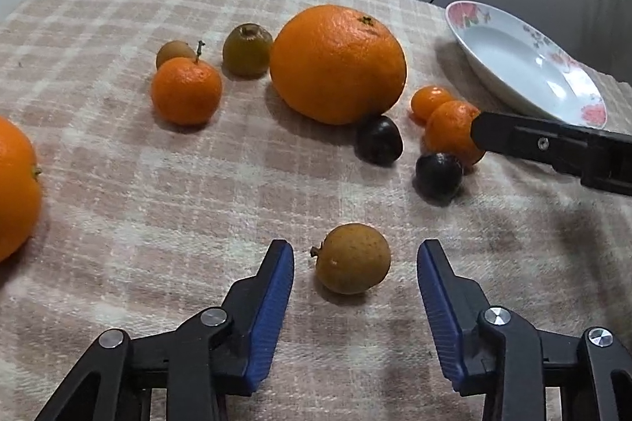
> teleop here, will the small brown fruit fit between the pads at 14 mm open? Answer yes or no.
No
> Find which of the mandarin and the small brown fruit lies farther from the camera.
Farther: the mandarin
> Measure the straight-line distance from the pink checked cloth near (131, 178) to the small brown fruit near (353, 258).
That's roughly 106 mm.
